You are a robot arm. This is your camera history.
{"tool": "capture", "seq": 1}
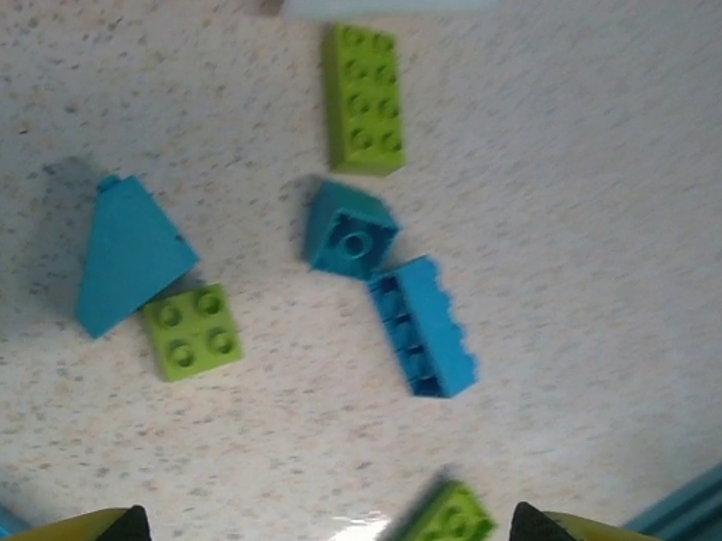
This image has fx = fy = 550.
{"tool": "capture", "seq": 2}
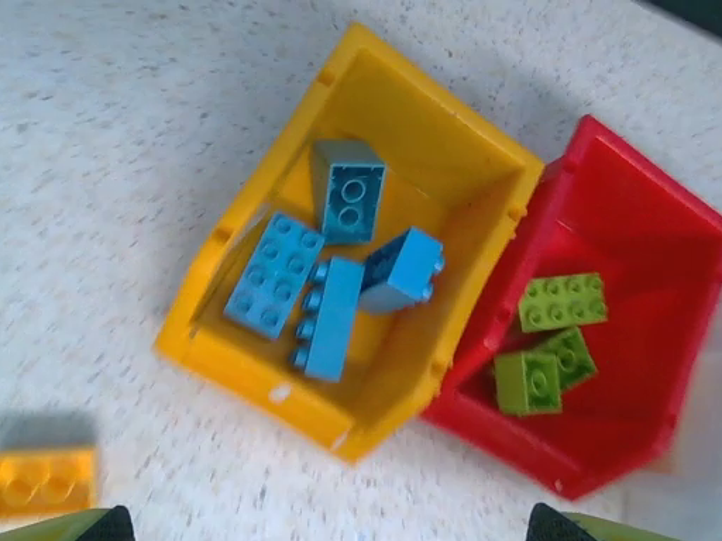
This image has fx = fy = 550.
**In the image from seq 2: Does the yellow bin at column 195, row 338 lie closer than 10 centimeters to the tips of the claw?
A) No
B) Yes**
A) No

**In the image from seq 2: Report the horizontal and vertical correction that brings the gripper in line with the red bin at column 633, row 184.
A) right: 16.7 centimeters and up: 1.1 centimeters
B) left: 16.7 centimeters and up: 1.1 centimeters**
A) right: 16.7 centimeters and up: 1.1 centimeters

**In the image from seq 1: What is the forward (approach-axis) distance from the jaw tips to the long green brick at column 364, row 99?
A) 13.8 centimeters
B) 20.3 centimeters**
B) 20.3 centimeters

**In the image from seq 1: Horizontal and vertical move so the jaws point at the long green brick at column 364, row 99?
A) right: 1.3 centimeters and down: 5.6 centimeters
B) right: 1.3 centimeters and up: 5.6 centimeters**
B) right: 1.3 centimeters and up: 5.6 centimeters

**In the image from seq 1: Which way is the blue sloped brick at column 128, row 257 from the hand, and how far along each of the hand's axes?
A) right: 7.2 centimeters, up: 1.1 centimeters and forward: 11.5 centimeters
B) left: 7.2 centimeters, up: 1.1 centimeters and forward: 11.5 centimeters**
B) left: 7.2 centimeters, up: 1.1 centimeters and forward: 11.5 centimeters

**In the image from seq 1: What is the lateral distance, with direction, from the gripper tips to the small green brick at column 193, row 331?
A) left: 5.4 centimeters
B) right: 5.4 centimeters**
A) left: 5.4 centimeters

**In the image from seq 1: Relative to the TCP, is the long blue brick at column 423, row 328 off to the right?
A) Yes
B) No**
A) Yes

